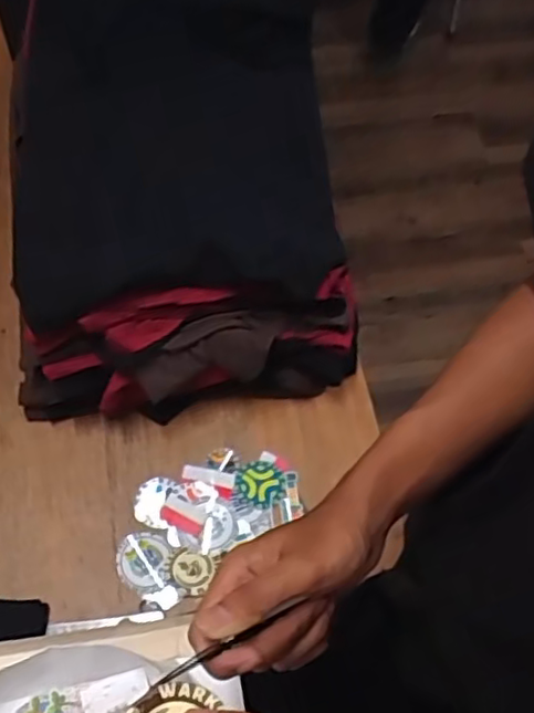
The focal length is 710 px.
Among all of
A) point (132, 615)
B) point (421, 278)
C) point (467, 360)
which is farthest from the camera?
point (421, 278)

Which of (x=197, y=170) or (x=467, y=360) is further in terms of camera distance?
(x=197, y=170)

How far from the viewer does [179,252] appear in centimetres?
93.6

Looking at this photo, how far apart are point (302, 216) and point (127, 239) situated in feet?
0.759

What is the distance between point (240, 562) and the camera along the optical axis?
0.386 m

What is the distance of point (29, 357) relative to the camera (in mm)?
707

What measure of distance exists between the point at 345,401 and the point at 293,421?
0.213ft

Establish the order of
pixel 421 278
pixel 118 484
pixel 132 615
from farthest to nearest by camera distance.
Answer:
pixel 421 278 > pixel 118 484 > pixel 132 615

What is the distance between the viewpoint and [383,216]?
193.6 centimetres

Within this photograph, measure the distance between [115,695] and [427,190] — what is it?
1767mm

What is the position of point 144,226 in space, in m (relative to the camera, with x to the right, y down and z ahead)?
(-0.153, -0.153, 0.928)

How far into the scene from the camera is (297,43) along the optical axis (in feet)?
3.114

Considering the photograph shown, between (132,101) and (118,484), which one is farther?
(132,101)

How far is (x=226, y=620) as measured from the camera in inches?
13.71

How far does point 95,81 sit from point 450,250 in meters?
1.258

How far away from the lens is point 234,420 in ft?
2.584

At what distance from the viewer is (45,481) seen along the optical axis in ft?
2.428

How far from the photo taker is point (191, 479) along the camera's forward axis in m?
0.752

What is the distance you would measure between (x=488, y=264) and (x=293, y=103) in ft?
3.726

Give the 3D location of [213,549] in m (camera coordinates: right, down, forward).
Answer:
(-0.054, 0.202, 0.702)

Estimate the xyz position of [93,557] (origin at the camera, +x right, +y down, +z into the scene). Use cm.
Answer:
(-17.9, 21.0, 70.1)

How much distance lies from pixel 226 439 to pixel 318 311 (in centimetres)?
17.0

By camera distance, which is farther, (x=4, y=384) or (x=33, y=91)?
(x=33, y=91)
